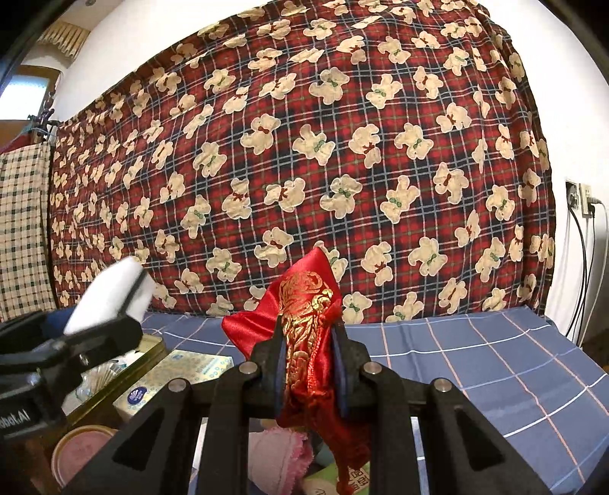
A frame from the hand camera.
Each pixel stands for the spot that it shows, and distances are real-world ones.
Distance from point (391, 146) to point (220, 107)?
Around 334 mm, point to point.
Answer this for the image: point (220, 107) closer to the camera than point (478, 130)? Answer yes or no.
no
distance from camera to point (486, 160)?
It's about 318 mm away.
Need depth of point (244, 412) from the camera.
Somewhere near 60 mm.
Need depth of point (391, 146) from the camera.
Depth: 350 mm.
